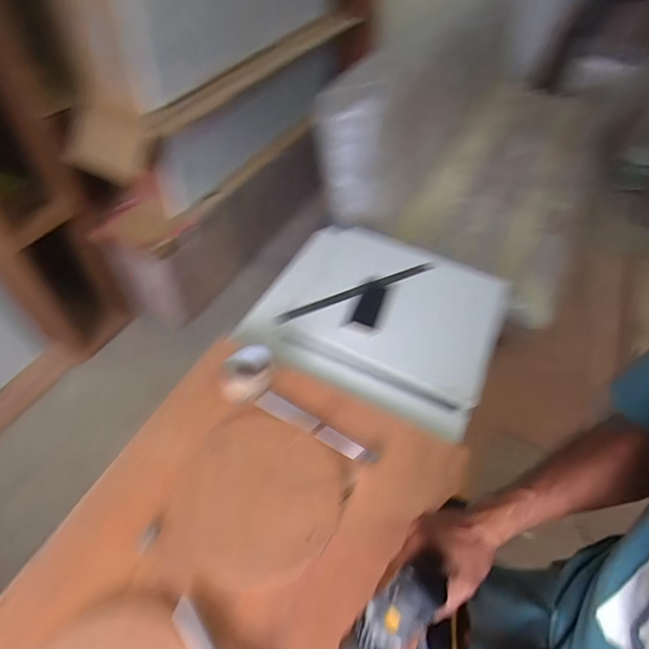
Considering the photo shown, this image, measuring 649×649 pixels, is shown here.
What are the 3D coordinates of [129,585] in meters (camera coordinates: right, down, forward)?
(-0.271, 0.364, 0.591)

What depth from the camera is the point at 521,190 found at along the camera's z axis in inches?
62.14

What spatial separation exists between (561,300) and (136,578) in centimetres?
149.0

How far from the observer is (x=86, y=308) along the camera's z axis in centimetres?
142.9

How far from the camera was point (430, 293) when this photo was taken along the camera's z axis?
1.046m

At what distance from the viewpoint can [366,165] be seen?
1265 millimetres

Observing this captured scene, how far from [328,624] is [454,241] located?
123.2 centimetres

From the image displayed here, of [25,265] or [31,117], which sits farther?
[25,265]

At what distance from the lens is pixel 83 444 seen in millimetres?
1368

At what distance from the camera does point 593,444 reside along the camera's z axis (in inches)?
17.68

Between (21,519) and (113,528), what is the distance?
94.5cm

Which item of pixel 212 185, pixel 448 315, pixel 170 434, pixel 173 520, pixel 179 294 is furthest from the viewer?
pixel 179 294

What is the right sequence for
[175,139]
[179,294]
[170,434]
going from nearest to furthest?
[170,434] → [175,139] → [179,294]

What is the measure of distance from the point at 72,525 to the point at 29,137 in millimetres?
997

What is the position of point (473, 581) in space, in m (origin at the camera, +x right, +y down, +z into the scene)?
(0.158, 0.272, 0.450)

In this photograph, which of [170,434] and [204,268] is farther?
[204,268]

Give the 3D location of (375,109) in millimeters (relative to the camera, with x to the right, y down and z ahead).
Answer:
(134, -562, 1110)

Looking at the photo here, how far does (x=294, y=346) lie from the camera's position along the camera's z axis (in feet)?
2.966

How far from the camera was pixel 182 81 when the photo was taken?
1142 millimetres

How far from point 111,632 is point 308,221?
1.527 metres

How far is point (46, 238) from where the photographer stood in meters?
1.261

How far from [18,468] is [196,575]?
3.452 feet

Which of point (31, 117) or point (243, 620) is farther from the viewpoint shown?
point (31, 117)
